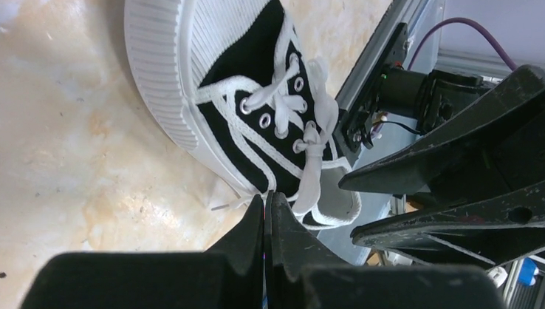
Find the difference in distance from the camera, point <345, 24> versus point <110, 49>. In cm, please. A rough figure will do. 19 cm
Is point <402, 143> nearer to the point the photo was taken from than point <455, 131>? no
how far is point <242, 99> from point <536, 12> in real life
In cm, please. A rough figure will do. 68 cm
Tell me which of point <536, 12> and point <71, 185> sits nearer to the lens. point <71, 185>
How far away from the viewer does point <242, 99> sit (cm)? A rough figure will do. 17 cm
